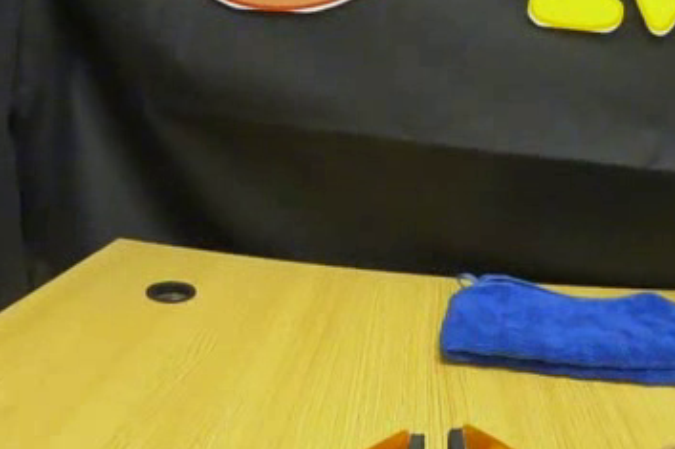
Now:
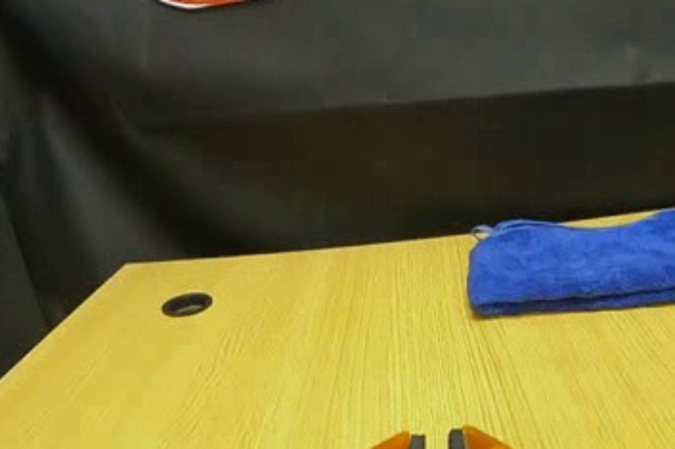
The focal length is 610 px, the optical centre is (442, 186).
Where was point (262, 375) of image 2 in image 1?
[227, 377]
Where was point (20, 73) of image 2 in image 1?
[59, 37]
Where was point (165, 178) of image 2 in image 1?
[176, 166]
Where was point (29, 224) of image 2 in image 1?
[35, 182]
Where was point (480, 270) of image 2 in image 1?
[457, 317]
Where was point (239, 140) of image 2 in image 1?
[255, 146]
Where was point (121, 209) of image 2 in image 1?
[127, 186]
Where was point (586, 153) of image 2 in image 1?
[581, 220]
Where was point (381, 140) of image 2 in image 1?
[390, 172]
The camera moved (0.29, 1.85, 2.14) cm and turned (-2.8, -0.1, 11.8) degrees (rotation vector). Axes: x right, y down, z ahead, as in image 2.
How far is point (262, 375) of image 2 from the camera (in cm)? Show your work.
In image 1: (227, 377)
Lens distortion: too large to triangulate
Depth: about 40.9 cm
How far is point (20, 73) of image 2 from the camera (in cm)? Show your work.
In image 1: (59, 37)
Lens distortion: too large to triangulate
Depth: about 63.9 cm
